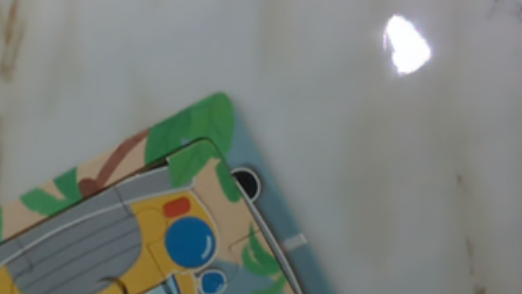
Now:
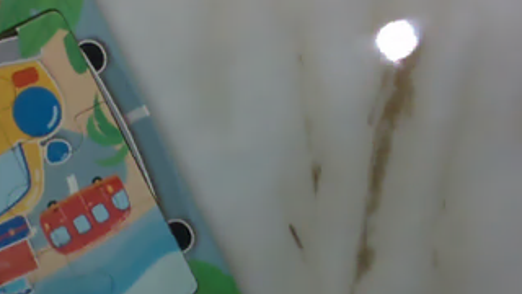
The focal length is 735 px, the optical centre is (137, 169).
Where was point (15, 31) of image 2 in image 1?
[165, 161]
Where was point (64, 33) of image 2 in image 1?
[216, 161]
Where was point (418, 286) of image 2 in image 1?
out of view
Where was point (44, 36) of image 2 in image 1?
[196, 165]
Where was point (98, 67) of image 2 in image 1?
[252, 195]
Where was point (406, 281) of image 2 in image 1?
out of view
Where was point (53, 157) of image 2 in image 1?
[207, 288]
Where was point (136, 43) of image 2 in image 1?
[288, 168]
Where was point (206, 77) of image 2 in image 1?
[361, 201]
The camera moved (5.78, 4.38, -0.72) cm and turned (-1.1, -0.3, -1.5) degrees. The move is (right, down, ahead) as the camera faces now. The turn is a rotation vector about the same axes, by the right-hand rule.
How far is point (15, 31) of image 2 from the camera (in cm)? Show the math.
Match in image 1: (165, 161)
Lens distortion: small
Corrected for the turn = (165, 161) rotated by (1.1, 0.3, 1.5) degrees = (169, 148)
Parallax in x = 169 − 15 = 154 px
Pixels from centre = 169 − 137 = 32 px
Depth = (focal length × move right − pixels from centre × move ahead) ÷ parallax = (735 × 5.78 − 32 × (-0.72)) ÷ 154 = (4248.3 − (-23.04)) ÷ 154 = 4271.34 ÷ 154 = 27.7 cm
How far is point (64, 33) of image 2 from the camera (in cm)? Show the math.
Match in image 1: (216, 161)
Lens distortion: small
Corrected for the turn = (216, 161) rotated by (1.1, 0.3, 1.5) degrees = (220, 149)
Parallax in x = 220 − 64 = 156 px
Pixels from centre = 220 − 137 = 83 px
Depth = (focal length × move right − pixels from centre × move ahead) ÷ parallax = (735 × 5.78 − 83 × (-0.72)) ÷ 156 = (4248.3 − (-59.76)) ÷ 156 = 4308.06 ÷ 156 = 27.6 cm
